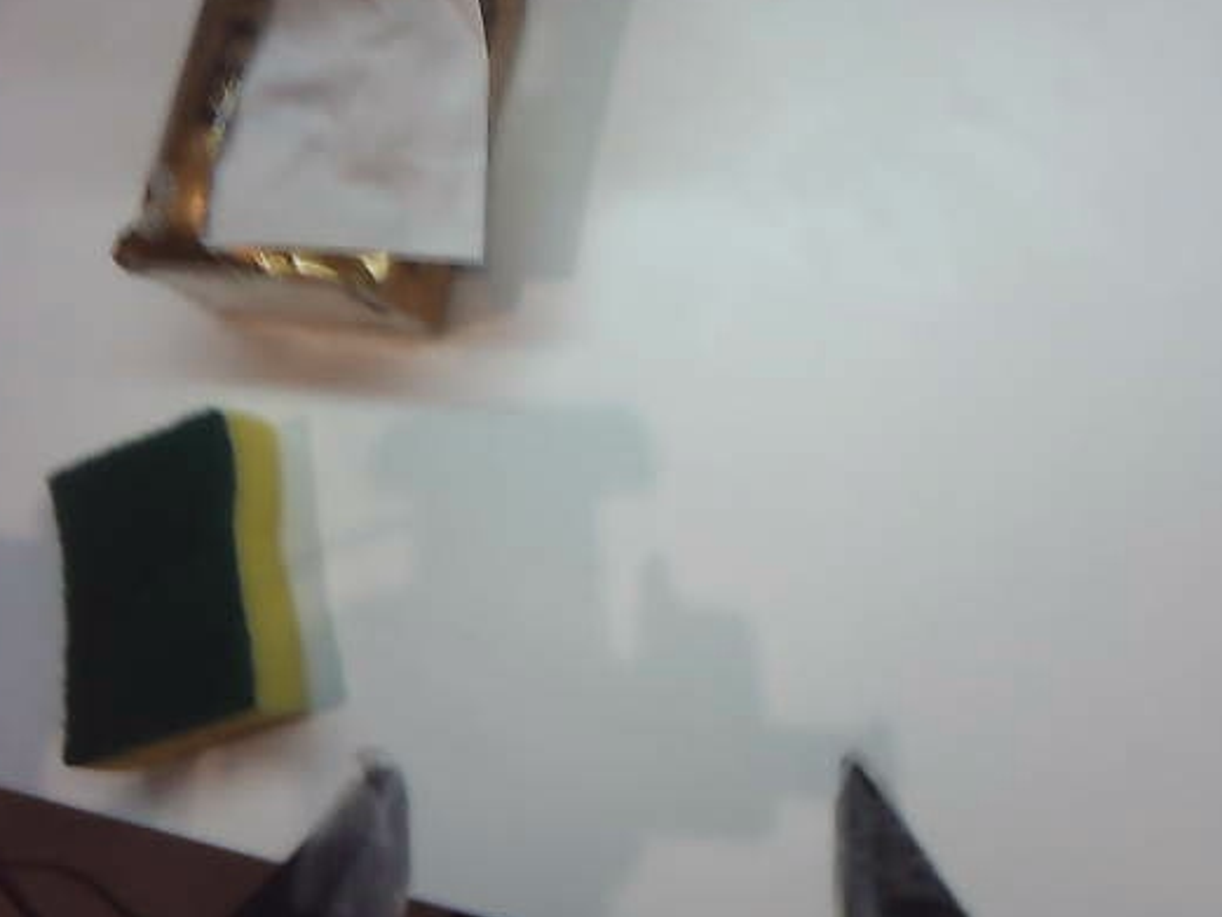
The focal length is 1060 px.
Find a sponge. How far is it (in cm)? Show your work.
Pixel: (184, 629)
Opposite edges: (154, 434), (189, 748)
Span in pixels = √((189 - 154)² + (748 - 434)²) = 316 px
Physical span ≈ 10.4 cm
Distance from the camera = focal length · physical span / span in pixels = 1060 · 10.4 / 316 = 34.9 cm
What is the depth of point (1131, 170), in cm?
32.0
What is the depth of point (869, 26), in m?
0.360
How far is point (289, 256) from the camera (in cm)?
33.5
